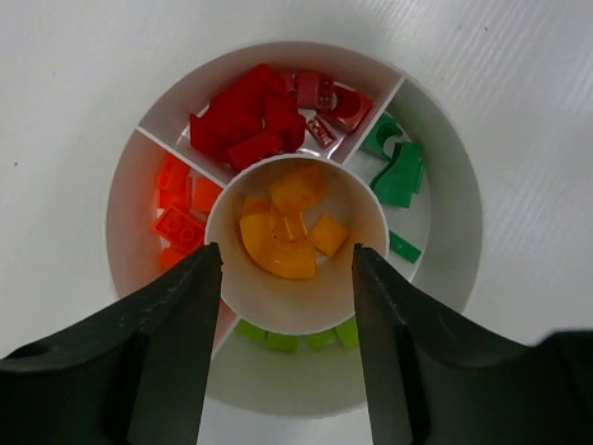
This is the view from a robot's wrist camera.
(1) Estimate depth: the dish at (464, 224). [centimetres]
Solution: I'd say 20.7 cm.
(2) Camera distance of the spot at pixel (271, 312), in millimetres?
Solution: I'd say 182 mm.
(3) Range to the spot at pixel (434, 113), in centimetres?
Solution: Looks like 19.1 cm.
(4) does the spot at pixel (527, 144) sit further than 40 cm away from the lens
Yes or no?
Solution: No.
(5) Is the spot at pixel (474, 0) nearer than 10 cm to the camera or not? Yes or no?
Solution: No.
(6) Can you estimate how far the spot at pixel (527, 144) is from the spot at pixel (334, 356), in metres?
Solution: Roughly 0.161 m.
